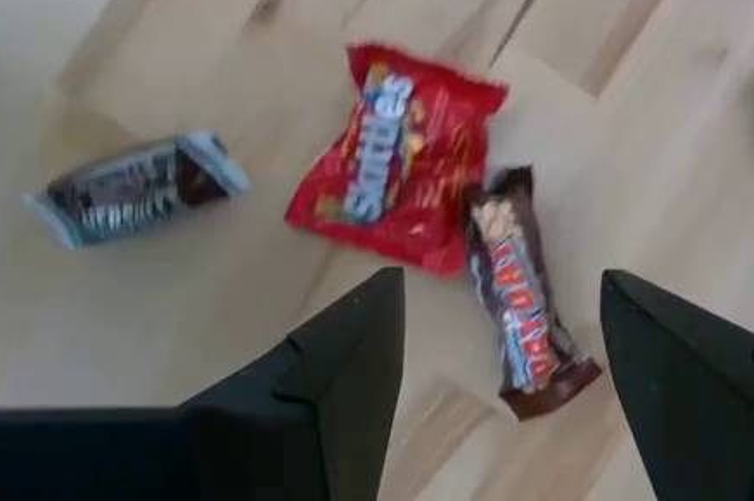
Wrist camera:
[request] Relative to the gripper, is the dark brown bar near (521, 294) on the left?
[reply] No
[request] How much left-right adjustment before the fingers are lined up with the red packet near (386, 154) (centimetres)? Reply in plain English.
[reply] Laterally, the red packet near (386, 154) lies away from the gripper tips by 3.5 cm left.
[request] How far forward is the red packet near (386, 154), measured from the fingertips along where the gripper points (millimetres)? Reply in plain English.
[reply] Along where the gripper points, the separation between its tips and the red packet near (386, 154) is 97 mm.
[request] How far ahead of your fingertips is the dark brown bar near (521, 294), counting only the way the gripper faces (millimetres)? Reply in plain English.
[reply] In the pointing direction, the distance still to close between the jaws and the dark brown bar near (521, 294) is 79 mm.
